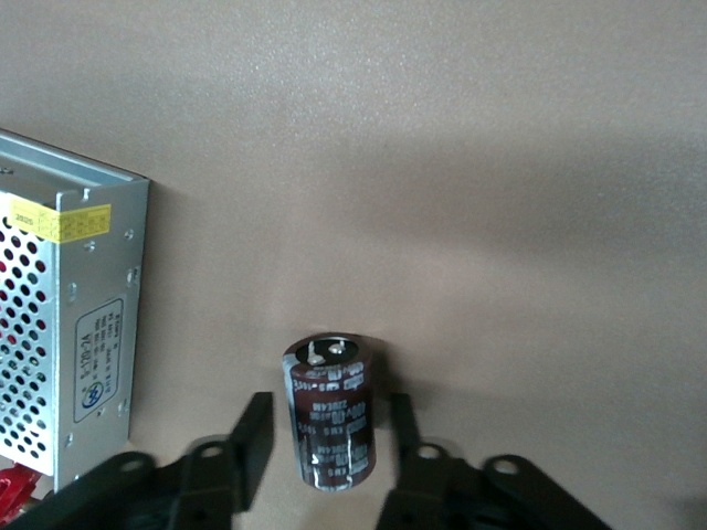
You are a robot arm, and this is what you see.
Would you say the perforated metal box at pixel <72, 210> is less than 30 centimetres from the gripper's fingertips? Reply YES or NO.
YES

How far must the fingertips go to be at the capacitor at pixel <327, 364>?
4.1 centimetres away.

